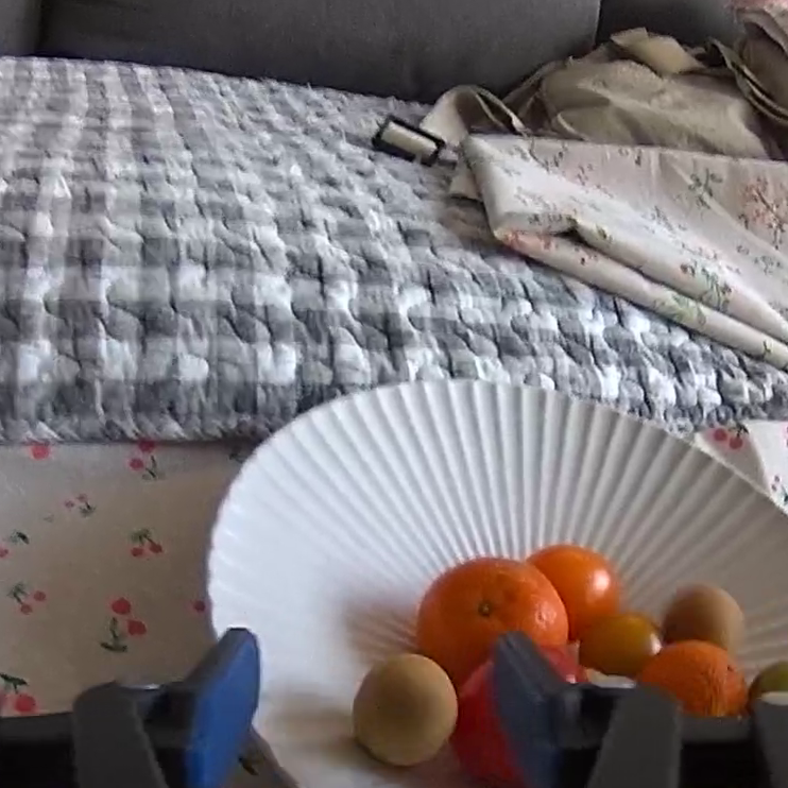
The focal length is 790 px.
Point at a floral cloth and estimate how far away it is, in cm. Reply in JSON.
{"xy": [750, 253], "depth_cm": 48.8}
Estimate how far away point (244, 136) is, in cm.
48.6
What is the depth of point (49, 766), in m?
0.086
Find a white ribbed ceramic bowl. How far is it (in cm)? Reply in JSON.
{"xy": [373, 492], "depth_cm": 26.0}
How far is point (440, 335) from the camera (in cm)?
33.6
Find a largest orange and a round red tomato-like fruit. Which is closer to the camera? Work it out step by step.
Largest orange: pixel (491, 598), depth ≈ 21.1 cm
Round red tomato-like fruit: pixel (479, 741), depth ≈ 17.8 cm
Compare the depths: 17.8 < 21.1
Answer: round red tomato-like fruit
